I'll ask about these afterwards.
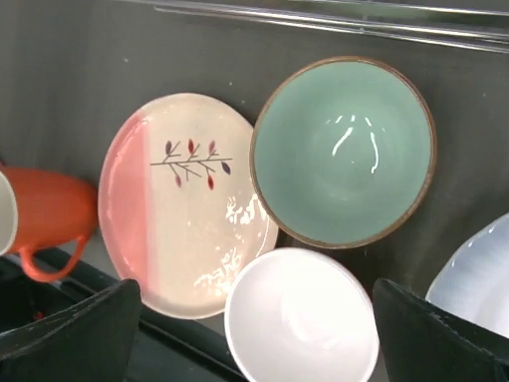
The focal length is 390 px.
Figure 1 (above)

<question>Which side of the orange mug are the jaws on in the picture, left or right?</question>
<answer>Right</answer>
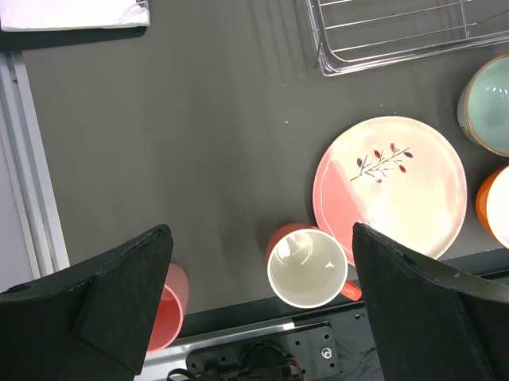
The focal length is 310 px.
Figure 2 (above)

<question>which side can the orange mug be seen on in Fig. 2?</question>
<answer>Right</answer>
